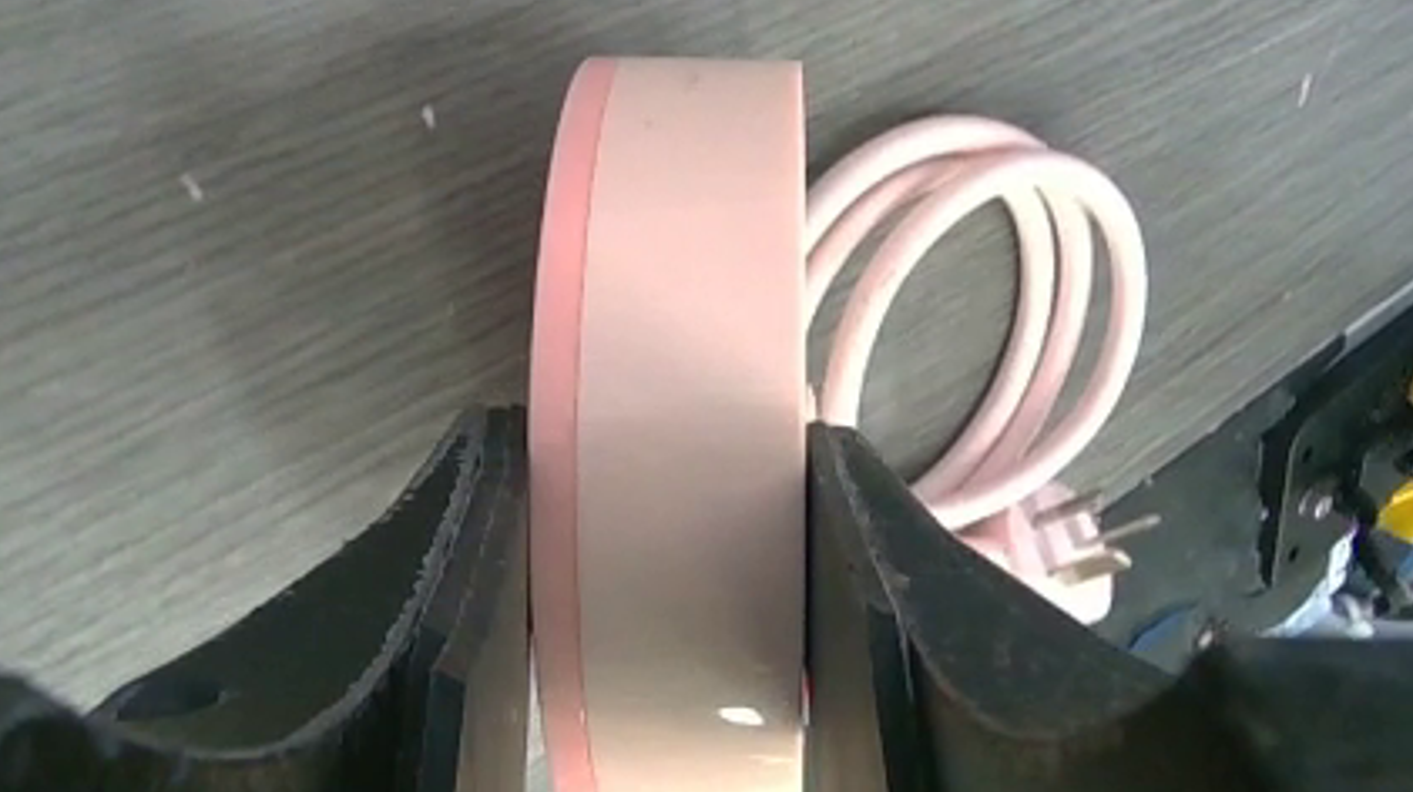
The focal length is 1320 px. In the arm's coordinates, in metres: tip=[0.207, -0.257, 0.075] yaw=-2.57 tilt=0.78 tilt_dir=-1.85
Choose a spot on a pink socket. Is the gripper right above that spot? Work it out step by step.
Pink socket: pixel (669, 340)
Where the gripper would land: (411, 271)
Error right in the image ≈ -0.009 m, after correcting for the viewing angle (in raw pixels, the point is right of the landing spot)
Error up in the image ≈ 0.020 m, after correcting for the viewing angle (in raw pixels, the point is below the landing spot)
Image right, in the arm's axes = (cos(yaw), sin(yaw)) = (cos(-2.57), sin(-2.57)) = (-0.841, -0.541)
Image up, in the arm's axes = (-sin(yaw), cos(yaw)) = (0.541, -0.841)
Move = error right * image right + error up * image up = -0.009 * (-0.841, -0.541) + 0.020 * (0.541, -0.841) = (0.018, -0.012) m
New position = tip + move = (0.207, -0.257) + (0.018, -0.012) = (0.225, -0.269) m
Length of the move = sqrt(0.018^2 + (-0.012)^2) = 0.022 m
Lined up (within 0.02 m)? 0.022 >= 0.02, so no
